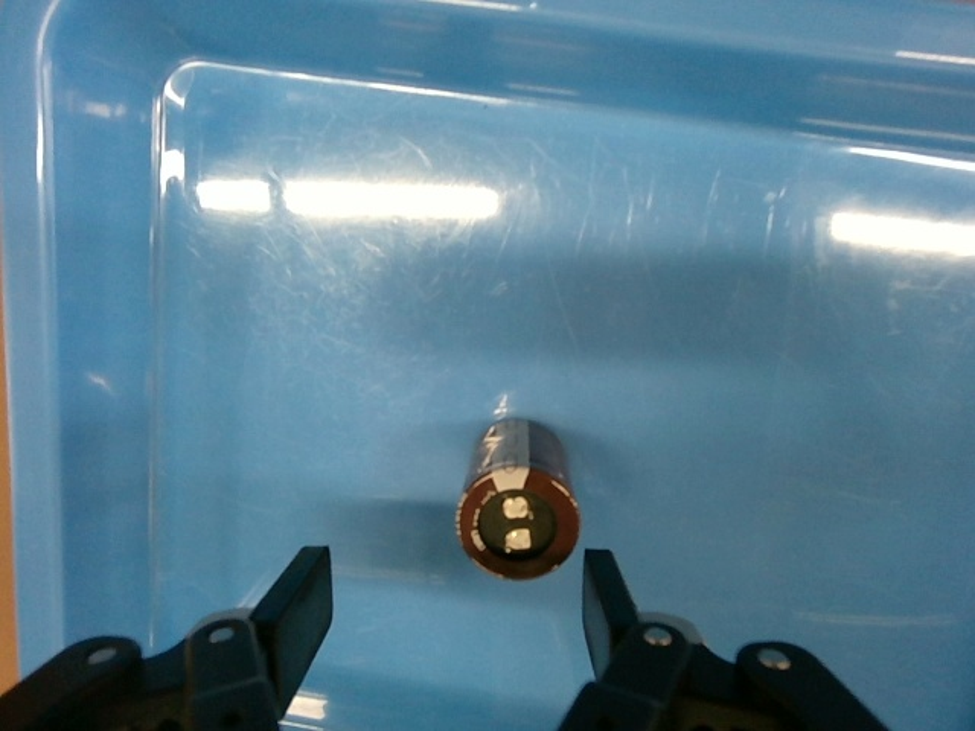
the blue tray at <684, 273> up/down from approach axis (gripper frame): up by 9.0 centimeters
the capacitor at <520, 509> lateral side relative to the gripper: right
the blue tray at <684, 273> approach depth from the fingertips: 1.4 centimeters
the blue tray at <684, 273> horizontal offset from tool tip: right by 6.6 centimeters
